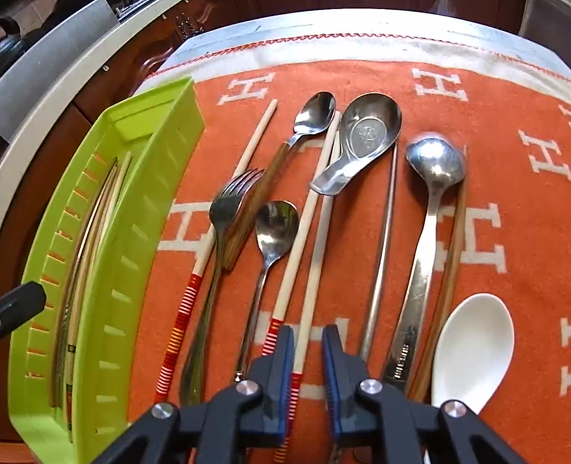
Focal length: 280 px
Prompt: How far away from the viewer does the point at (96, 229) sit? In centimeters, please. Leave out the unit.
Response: 19.5

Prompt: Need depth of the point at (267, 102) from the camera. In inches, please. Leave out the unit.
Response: 8.5

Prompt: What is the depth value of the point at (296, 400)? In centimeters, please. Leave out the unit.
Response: 11.2

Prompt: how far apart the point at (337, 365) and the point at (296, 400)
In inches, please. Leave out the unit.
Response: 1.8

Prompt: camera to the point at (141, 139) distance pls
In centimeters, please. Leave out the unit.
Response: 24.1

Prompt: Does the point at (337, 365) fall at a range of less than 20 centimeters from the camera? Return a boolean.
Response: true

